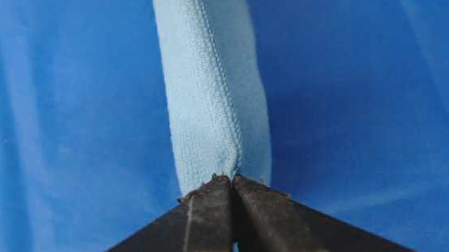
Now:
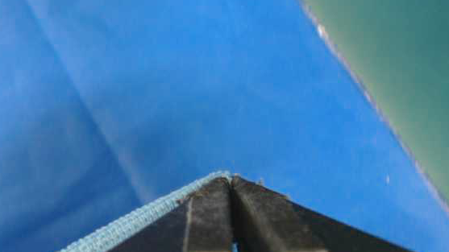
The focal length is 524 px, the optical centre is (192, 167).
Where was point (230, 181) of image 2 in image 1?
on the gripper
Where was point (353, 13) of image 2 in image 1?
out of view
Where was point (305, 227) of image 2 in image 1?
on the gripper
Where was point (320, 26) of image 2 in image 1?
out of view
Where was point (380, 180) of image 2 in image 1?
out of view
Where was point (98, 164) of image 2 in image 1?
out of view
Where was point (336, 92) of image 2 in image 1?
out of view
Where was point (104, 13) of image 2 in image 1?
out of view
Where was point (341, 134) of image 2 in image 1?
out of view
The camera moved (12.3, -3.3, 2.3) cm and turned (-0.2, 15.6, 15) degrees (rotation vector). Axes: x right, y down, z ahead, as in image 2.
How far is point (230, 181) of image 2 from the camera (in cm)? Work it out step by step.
Same point in image 1: it moves with the camera, so can't triangulate
Depth by eye ~ 14.2 cm
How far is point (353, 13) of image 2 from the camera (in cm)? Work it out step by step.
Same point in image 1: out of view, so can't triangulate
Depth by eye ~ 36.6 cm
